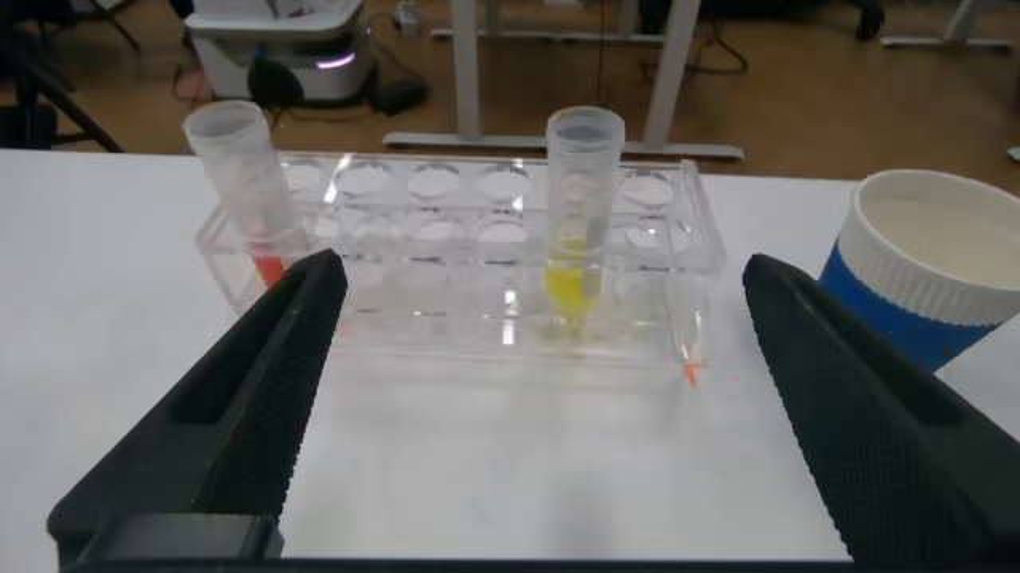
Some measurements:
Q1. Can you see the yellow tube? (Y/N)
A1. Y

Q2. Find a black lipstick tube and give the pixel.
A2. Black lipstick tube not found

